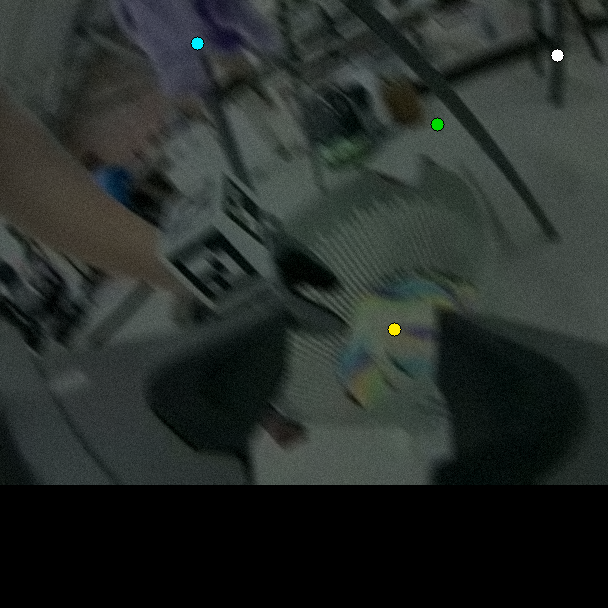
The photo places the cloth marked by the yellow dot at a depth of 16 inches.
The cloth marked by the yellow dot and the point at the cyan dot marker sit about 21 inches from each other.
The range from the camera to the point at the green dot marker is 40 inches.
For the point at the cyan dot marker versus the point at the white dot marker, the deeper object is the point at the white dot marker.
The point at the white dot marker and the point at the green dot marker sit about 25 inches from each other.
